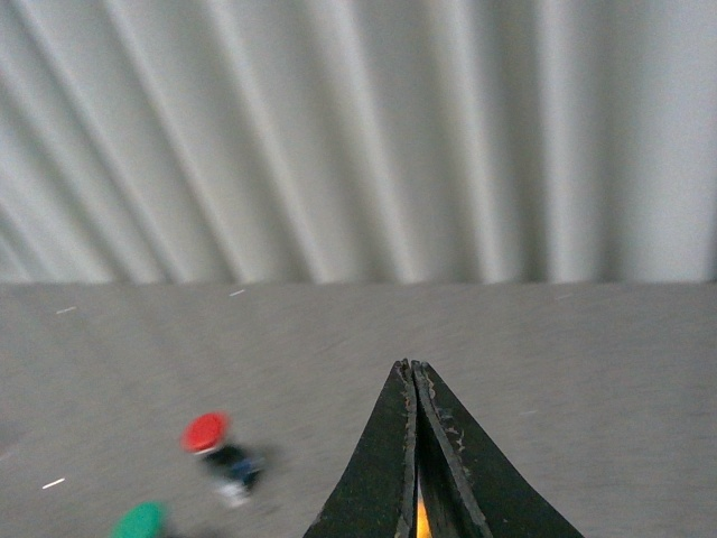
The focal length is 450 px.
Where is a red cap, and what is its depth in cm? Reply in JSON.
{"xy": [205, 432], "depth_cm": 36.8}
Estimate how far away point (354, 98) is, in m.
0.502
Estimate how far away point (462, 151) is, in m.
0.522
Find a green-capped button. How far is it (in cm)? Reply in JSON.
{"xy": [142, 521], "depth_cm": 31.2}
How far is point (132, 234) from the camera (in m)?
0.759
